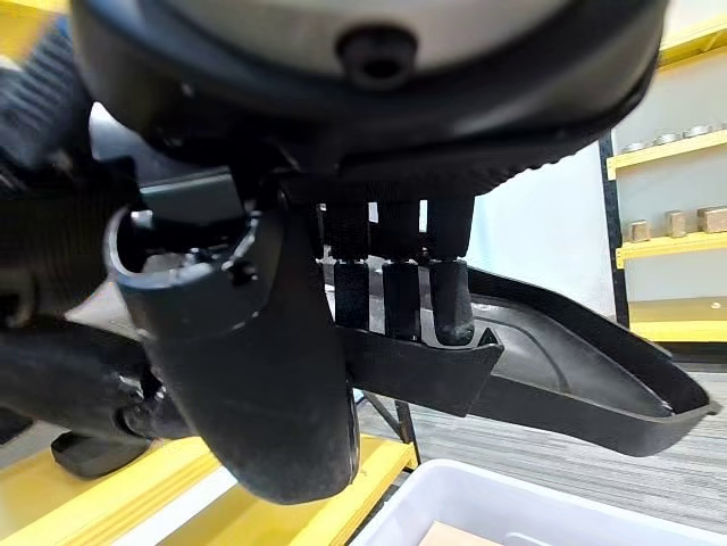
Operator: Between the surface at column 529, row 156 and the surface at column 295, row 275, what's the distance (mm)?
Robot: 47
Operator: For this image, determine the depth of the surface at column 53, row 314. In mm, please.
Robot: 151
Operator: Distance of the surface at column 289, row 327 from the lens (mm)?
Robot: 68
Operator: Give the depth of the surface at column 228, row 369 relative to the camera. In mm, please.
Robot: 66
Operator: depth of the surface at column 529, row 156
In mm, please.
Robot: 59
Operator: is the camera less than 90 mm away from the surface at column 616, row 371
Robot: no
